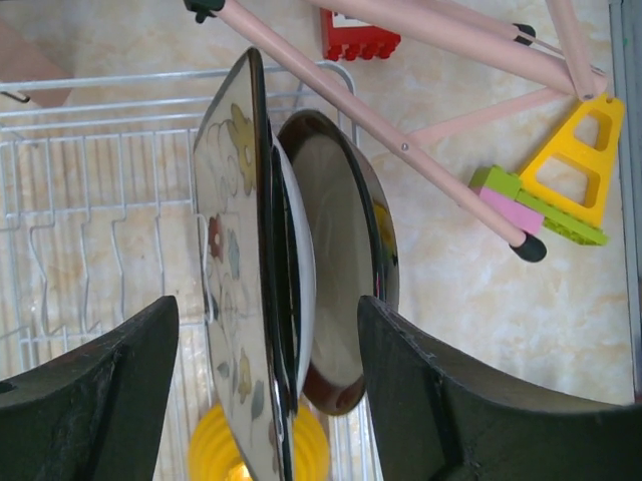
Give me the range from the camera to the spot at column 511, row 166. A rough figure will do. 438 mm.
the spot at column 615, row 359 vs the spot at column 330, row 239, which is further away The spot at column 615, row 359.
Guess how far the spot at column 104, row 157 is from the lens. A rough figure will do. 381 mm.
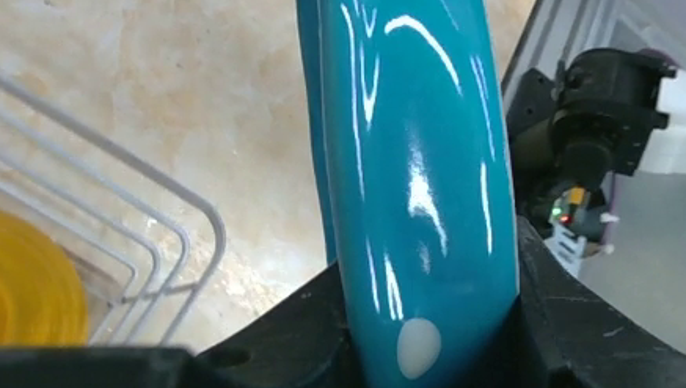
Give me the range from the camera to the spot at column 201, row 58. A rough figure will do. 477 mm.
the spot at column 157, row 137 vs the spot at column 456, row 239, which is further away The spot at column 157, row 137.
Guess how far the spot at column 379, row 32 is from the lens. A rough figure will do. 83 mm.
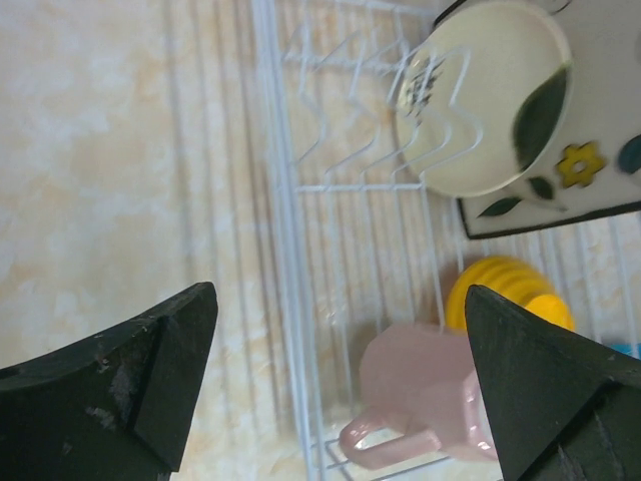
Give me the range from the camera to the spot at column 275, row 147. A rough figure will do. 360 mm.
the spot at column 207, row 447 vs the spot at column 328, row 36, which is further away The spot at column 328, row 36.
Guess how far the spot at column 81, row 422 is from the lens. A rough figure will do. 74 mm.
